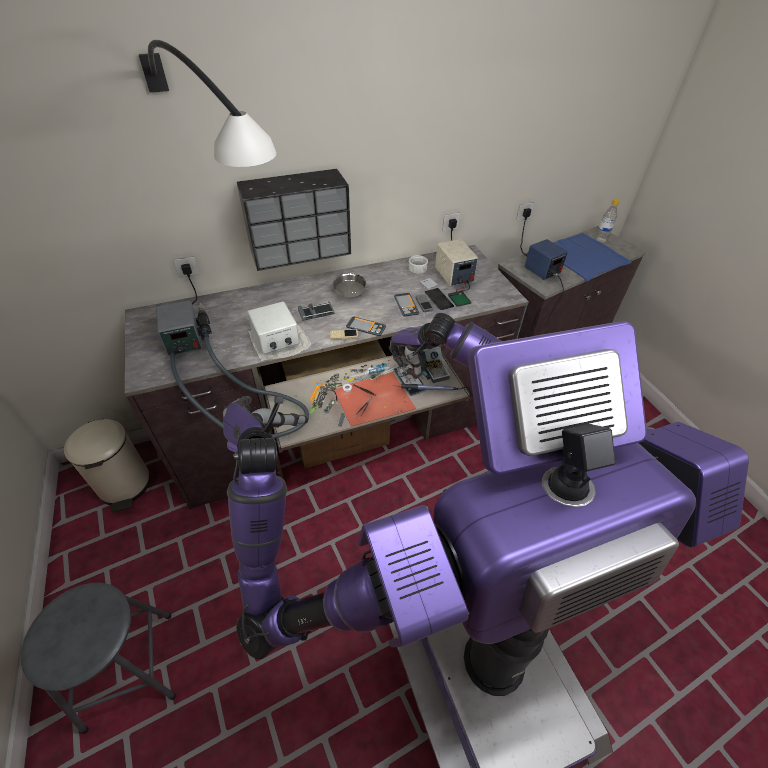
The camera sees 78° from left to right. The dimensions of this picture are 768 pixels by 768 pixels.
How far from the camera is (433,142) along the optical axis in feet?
6.50

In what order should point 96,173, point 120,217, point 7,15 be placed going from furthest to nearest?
point 120,217 > point 96,173 > point 7,15

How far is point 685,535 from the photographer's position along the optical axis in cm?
105.4

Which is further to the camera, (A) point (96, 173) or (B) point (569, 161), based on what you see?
(B) point (569, 161)

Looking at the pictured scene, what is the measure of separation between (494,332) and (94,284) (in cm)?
169.1

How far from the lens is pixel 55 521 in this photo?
2.23 m

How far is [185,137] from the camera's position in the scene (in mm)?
1656

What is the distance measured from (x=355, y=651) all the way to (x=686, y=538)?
1.34 meters

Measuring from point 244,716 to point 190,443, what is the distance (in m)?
1.04

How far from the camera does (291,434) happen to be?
1.74m

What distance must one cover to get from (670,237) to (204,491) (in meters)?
2.65

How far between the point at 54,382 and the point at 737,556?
320.2cm

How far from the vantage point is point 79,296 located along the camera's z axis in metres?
1.91

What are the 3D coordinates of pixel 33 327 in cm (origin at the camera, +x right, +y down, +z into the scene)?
(-142.4, -23.0, 193.1)

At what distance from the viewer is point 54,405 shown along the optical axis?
7.284 ft

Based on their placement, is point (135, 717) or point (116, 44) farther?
point (135, 717)

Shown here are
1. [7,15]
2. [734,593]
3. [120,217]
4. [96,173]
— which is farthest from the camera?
[734,593]

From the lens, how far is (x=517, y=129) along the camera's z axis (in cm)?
207.5

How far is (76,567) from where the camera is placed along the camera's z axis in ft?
6.85

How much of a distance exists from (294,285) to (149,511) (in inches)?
50.56

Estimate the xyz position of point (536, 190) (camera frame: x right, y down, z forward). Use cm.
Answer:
(74.9, -95.1, 233.6)

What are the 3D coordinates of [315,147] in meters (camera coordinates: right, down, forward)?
(-0.264, -0.911, 1.831)
